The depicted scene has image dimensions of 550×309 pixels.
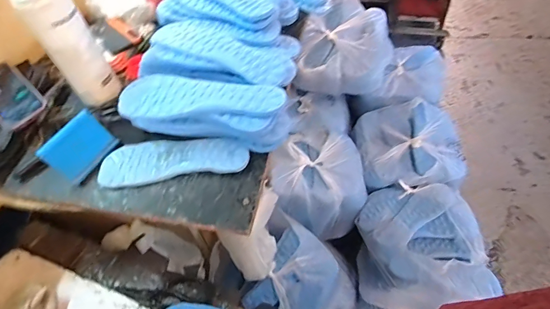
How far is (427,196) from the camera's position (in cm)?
95.1

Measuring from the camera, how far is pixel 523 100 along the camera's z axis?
1.626 m

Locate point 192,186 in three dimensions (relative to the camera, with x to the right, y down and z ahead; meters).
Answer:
(-0.127, 0.050, 0.539)

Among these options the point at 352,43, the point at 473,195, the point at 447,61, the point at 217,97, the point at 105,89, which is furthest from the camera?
the point at 447,61

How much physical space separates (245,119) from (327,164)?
1.645 feet

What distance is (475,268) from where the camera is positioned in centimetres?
83.3

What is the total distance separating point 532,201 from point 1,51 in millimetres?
1661

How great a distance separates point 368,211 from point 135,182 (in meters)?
0.648

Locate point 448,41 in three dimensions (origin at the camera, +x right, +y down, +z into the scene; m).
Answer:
(0.913, -0.593, 1.831)

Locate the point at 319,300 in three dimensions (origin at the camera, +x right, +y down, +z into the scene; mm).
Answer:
(107, 349, 835)

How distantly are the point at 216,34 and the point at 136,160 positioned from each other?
273mm

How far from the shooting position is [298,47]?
0.672 meters

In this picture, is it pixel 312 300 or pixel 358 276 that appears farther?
pixel 358 276

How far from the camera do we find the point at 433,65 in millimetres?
1185

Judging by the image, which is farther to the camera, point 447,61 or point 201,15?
point 447,61

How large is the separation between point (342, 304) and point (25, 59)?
98.9cm

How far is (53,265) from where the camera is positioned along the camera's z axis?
66.9 centimetres

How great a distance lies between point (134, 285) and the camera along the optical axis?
635 millimetres

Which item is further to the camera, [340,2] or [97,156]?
[340,2]

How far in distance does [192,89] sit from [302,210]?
1.723 feet

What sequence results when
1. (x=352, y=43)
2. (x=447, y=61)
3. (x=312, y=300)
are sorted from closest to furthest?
1. (x=312, y=300)
2. (x=352, y=43)
3. (x=447, y=61)

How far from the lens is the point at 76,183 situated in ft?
1.803

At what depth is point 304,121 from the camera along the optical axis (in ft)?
3.582
